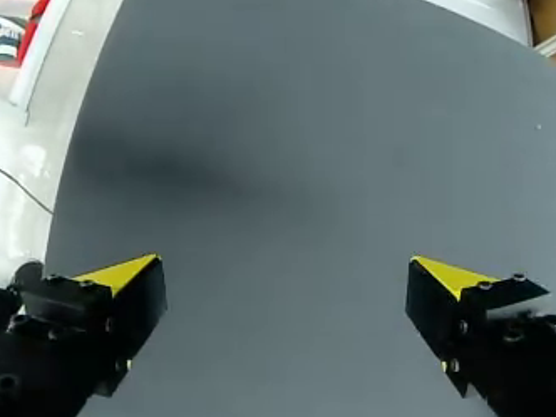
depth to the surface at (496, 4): 969 mm.
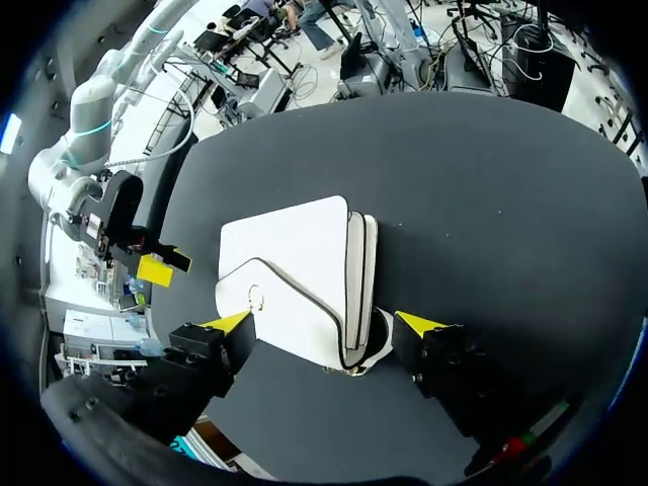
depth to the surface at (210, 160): 466 mm.
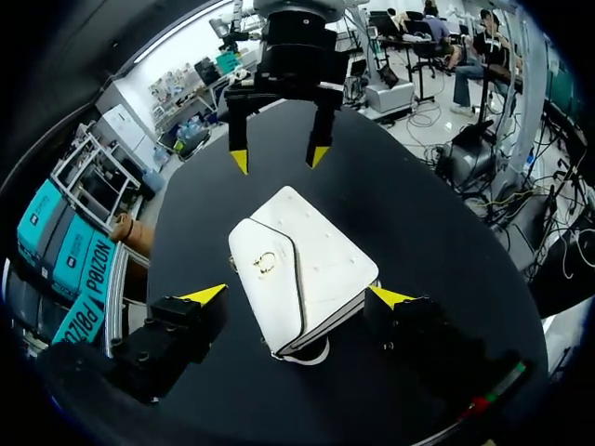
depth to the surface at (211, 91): 3460 mm.
